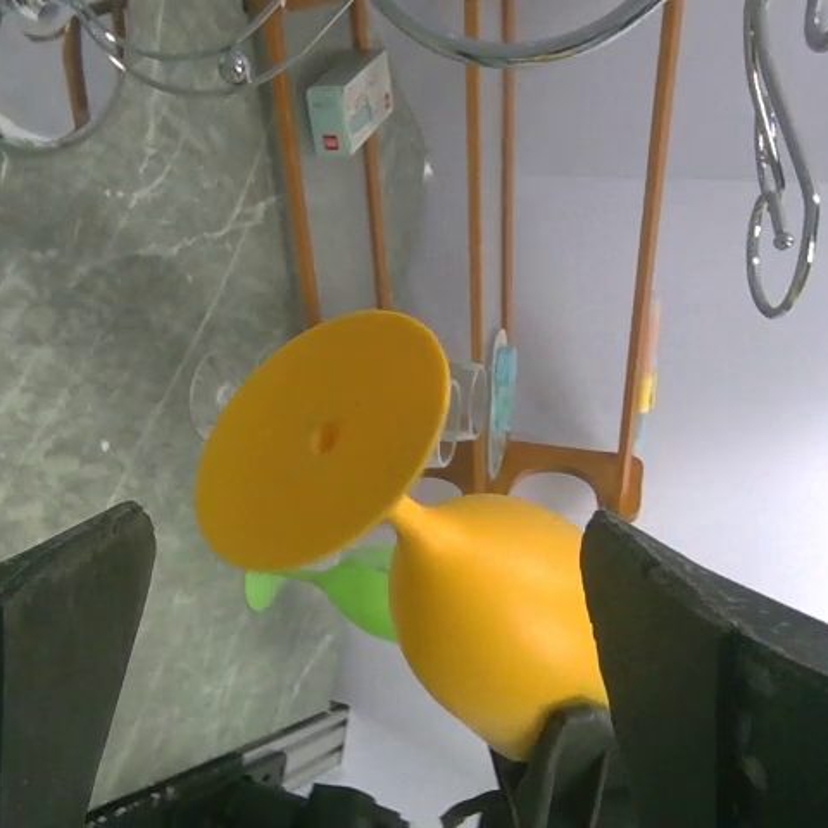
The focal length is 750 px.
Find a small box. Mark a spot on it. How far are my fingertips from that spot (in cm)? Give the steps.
Where the fingertips would meet: pixel (364, 506), depth ≈ 14.9 cm
Small box: pixel (349, 99), depth ≈ 58.7 cm
Forward = object depth − fingertip depth = 58.7 − 14.9 = 43.8 cm
Right of the fingertips ≈ -3.0 cm
Down from the fingertips ≈ -27.0 cm
Distance = √(forward² + right² + down²) = √(43.8² + (-3.0)² + (-27.0)²) = 51.5 cm
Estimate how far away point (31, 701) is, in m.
0.097
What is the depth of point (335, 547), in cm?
16.3
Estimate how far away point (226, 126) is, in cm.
52.2
